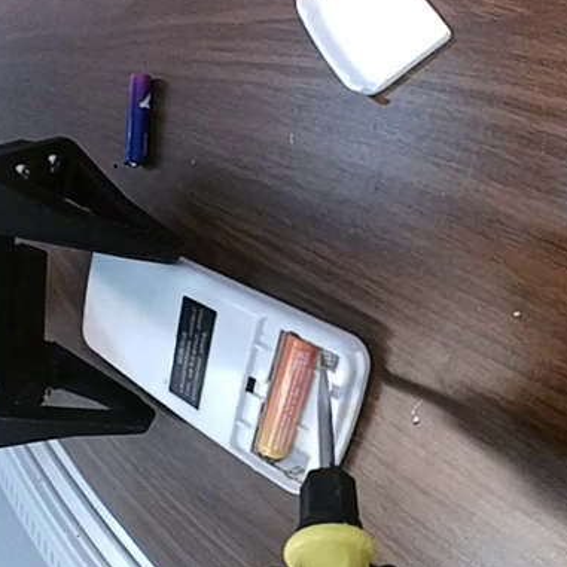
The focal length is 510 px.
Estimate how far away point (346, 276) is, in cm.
15.4
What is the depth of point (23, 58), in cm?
31.3
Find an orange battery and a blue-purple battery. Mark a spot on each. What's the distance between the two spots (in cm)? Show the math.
Orange battery: at (296, 356), depth ≈ 15.1 cm
Blue-purple battery: at (142, 85), depth ≈ 20.2 cm
Offset in the image plane ≈ 13.8 cm
Depth offset = 20.2 - 15.1 = 5.1 cm
Total distance = sqrt(offset in the image plane^2 + depth offset^2) = sqrt(13.8^2 + 5.1^2) = 14.7 cm
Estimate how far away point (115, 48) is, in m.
0.229
